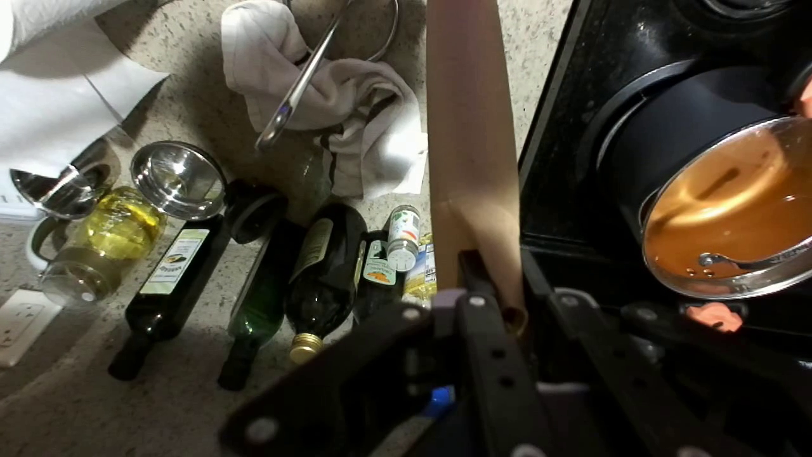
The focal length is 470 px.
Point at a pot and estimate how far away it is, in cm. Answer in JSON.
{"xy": [731, 157], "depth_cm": 56.1}
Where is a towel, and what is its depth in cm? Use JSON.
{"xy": [359, 100], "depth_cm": 55.6}
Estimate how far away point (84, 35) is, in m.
0.53
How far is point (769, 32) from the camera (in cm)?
49.3
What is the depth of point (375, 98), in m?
0.56
